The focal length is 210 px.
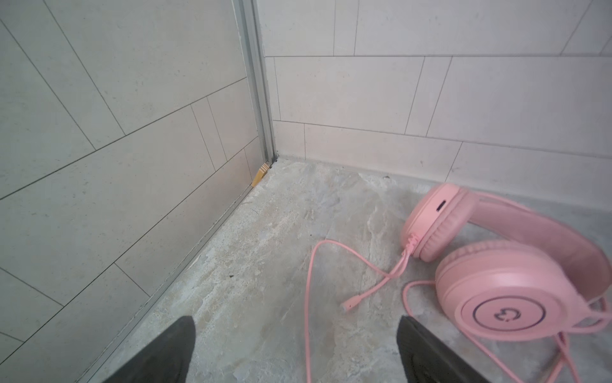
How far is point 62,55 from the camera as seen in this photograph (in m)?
0.211

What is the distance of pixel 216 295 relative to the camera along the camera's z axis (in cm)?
28.8

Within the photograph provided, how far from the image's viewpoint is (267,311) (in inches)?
10.56

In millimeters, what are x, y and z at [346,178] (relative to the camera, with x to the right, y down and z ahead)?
(106, -48, 447)

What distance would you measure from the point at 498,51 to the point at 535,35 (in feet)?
0.116

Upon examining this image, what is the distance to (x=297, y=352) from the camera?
235mm

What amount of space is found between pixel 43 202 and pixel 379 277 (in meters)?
0.390

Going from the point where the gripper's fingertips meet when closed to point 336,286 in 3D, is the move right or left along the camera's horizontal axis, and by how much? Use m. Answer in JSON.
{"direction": "right", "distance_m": 0.054}

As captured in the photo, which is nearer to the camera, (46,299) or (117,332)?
(46,299)

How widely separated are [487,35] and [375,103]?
0.165 m

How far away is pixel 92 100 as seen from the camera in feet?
0.784

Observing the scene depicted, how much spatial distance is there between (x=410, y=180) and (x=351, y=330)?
0.309 metres

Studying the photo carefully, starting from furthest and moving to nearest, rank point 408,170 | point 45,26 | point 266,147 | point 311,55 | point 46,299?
point 266,147 → point 408,170 → point 311,55 → point 46,299 → point 45,26

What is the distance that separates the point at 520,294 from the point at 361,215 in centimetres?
20.9

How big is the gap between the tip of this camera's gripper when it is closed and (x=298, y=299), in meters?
0.194

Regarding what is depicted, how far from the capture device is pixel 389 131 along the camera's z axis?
1.400ft

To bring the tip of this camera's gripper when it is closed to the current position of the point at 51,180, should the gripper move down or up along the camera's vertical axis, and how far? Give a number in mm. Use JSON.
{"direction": "up", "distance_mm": 74}

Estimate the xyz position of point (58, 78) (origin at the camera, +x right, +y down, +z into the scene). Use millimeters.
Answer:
(-235, -117, 212)

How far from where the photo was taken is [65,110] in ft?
0.723

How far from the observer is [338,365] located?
22.4 cm

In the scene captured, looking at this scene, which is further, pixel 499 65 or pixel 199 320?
pixel 499 65

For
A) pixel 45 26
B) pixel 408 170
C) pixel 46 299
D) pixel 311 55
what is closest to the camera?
pixel 45 26

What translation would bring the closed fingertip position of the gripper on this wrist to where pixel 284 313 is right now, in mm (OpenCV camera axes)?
(-13, 77, 171)

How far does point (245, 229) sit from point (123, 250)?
0.553 ft

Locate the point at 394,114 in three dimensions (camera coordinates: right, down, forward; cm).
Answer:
(18.8, -15.8, 40.6)

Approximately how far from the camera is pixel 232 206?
483mm

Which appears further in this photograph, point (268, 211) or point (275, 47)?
point (275, 47)
